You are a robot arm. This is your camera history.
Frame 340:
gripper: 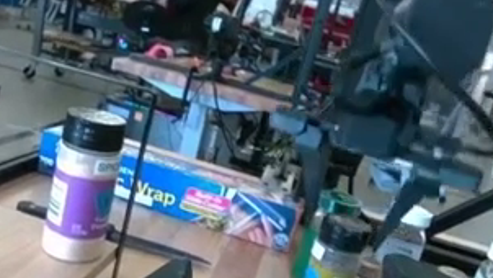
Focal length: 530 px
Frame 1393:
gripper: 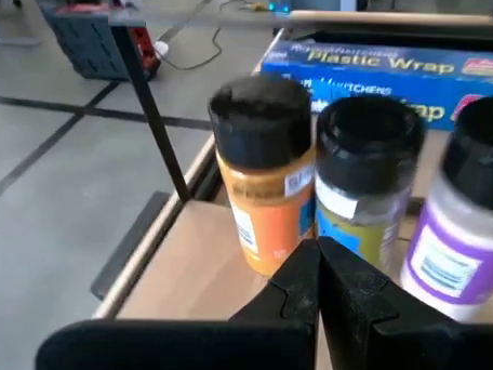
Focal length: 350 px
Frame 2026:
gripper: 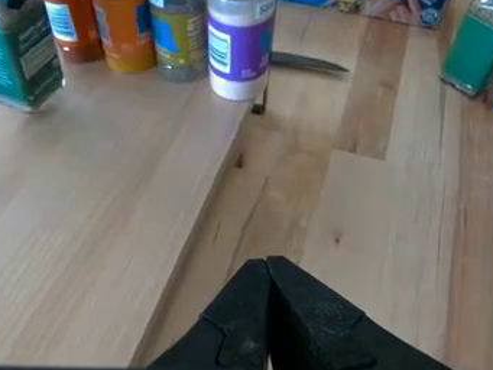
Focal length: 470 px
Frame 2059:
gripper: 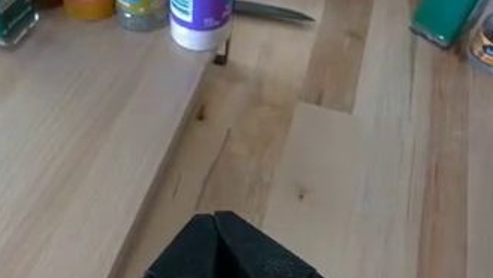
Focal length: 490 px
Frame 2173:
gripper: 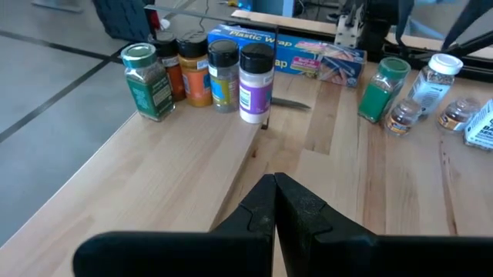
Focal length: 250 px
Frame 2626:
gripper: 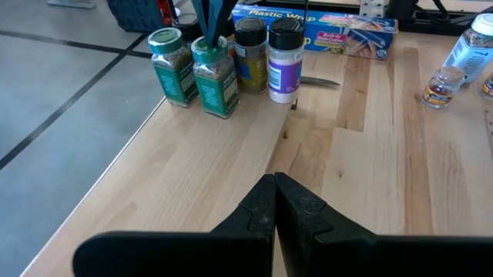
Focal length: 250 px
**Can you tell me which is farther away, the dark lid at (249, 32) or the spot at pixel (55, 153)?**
The more distant is the spot at pixel (55, 153).

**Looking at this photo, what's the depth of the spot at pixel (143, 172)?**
Estimated at 31.8 cm.

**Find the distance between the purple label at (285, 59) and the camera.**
Estimated at 31.5 cm.

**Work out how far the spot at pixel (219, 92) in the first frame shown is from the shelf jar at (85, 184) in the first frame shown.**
I get 176.1 cm.

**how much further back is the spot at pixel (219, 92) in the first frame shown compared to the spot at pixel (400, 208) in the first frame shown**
169.2 cm, approximately.

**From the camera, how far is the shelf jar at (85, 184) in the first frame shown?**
Close to 38.2 cm.

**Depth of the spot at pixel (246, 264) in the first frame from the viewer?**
Close to 57.6 cm.

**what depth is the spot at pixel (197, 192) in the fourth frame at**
Estimated at 34.6 cm.

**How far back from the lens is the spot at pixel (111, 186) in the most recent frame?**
That's 30.9 cm.

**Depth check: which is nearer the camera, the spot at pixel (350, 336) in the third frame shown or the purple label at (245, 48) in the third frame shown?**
The spot at pixel (350, 336) in the third frame shown is closest.

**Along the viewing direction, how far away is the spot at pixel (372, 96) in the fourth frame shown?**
It's about 42.0 cm away.

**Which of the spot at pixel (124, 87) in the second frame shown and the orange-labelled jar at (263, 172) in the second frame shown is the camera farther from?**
I think the spot at pixel (124, 87) in the second frame shown.

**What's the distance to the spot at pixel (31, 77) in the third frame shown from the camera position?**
31.6 cm.

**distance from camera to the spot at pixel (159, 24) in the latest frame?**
Its depth is about 219.6 cm.

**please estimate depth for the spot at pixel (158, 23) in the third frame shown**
Estimated at 34.7 cm.

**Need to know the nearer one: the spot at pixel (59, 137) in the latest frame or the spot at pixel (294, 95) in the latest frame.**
That would be the spot at pixel (294, 95) in the latest frame.

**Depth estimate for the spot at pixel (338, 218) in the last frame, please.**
Roughly 6.5 cm.

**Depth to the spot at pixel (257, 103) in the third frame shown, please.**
Looks like 43.3 cm.

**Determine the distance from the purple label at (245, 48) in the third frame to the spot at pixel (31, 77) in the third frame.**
About 15.0 cm, straight-line.

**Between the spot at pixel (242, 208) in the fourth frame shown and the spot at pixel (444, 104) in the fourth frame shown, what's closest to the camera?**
That would be the spot at pixel (242, 208) in the fourth frame shown.

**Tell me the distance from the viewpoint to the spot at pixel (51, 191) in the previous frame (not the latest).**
124.1 cm from the camera.

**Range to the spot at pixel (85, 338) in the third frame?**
Somewhere near 25.3 cm.

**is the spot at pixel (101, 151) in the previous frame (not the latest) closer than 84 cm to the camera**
Yes

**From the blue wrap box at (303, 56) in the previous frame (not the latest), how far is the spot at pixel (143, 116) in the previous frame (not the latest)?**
Straight line: 33.5 cm.

